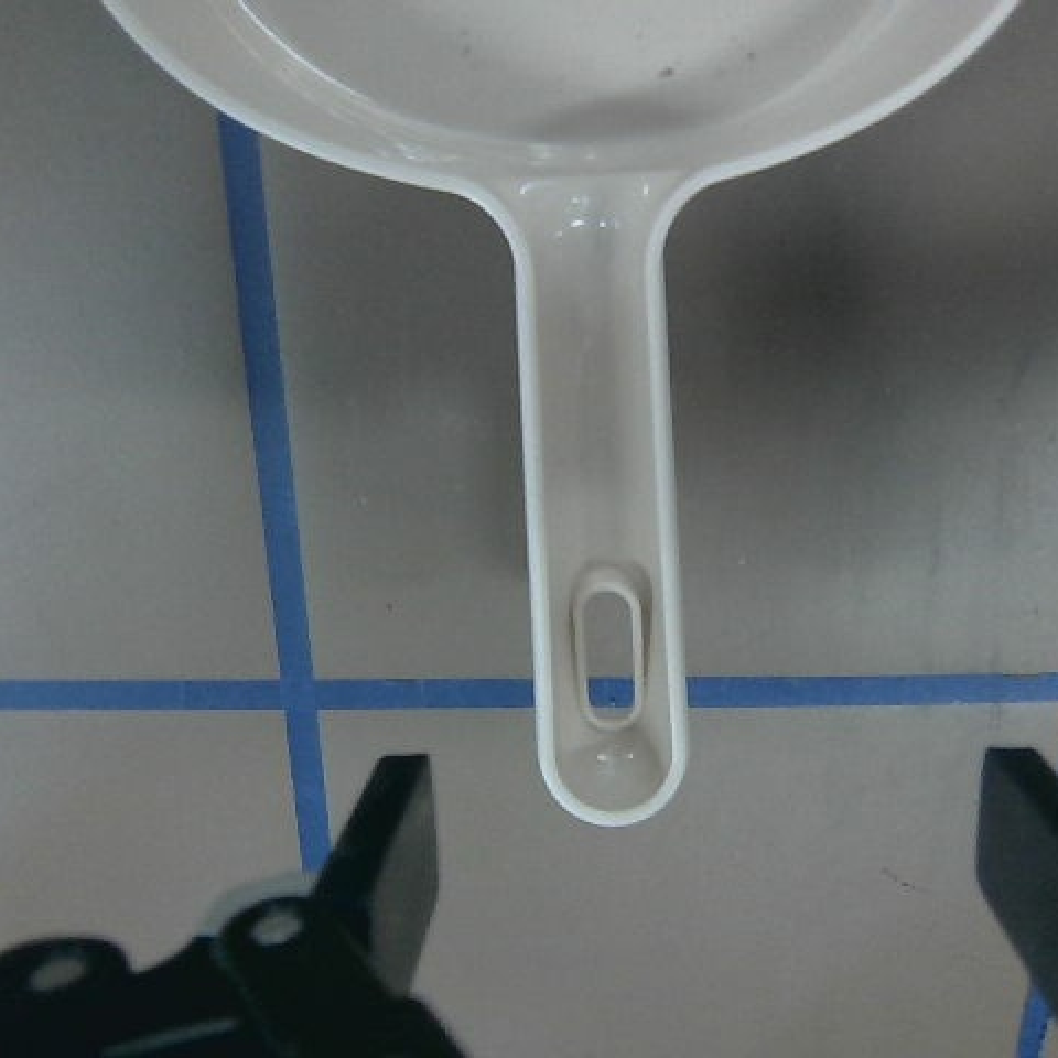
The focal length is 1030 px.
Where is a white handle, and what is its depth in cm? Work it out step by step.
Location: (587, 243)
Edges: (581, 182), (596, 824)
Apparent size = √((596 − 581)² + (824 − 182)²) = 642 px
True size ≈ 12.9 cm
Distance = focal length × true size / apparent size = 1030 × 12.9 / 642 = 20.7 cm
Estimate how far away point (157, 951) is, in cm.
33.3
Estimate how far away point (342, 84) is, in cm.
25.5
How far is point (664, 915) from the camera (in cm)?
33.3
